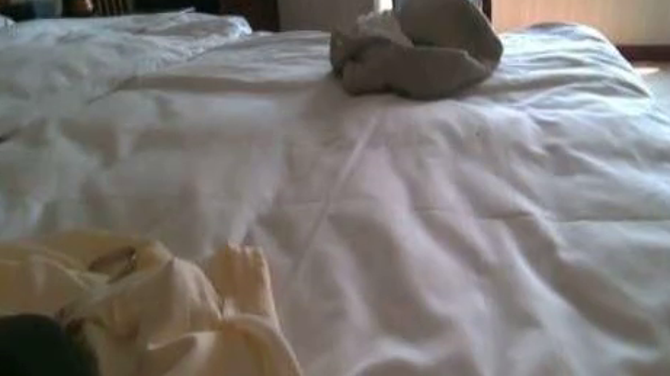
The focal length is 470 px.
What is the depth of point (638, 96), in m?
0.747
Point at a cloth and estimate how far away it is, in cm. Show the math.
Position in the image: (428, 50)
Endpoints: (348, 92), (482, 12)
Size in pixels = sqrt((482 - 348)^2 + (92 - 12)^2) = 156 px
Actual size ≈ 29.1 cm
Depth = focal length * actual size / size in pixels = 470 * 29.1 / 156 = 87.7 cm
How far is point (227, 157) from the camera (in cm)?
61.5
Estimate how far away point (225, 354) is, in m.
0.276
